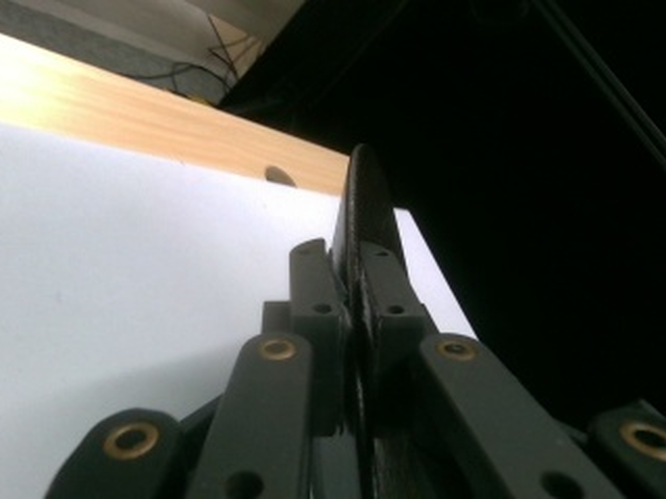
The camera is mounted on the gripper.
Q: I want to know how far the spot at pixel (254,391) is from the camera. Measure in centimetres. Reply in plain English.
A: Relative to the camera, the spot at pixel (254,391) sits at a depth of 6.0 cm.
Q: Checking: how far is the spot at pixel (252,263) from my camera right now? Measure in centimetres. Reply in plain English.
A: The estimated depth of the spot at pixel (252,263) from the camera is 33.9 cm.
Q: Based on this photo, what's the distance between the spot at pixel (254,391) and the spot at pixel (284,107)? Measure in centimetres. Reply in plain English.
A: The segment joining the spot at pixel (254,391) and the spot at pixel (284,107) has a length of 148.1 cm.
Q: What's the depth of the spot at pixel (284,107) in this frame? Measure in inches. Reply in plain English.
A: In camera coordinates, the spot at pixel (284,107) has a depth of 57.2 in.
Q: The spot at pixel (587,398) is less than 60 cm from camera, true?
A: no
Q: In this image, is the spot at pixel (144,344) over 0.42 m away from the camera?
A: no
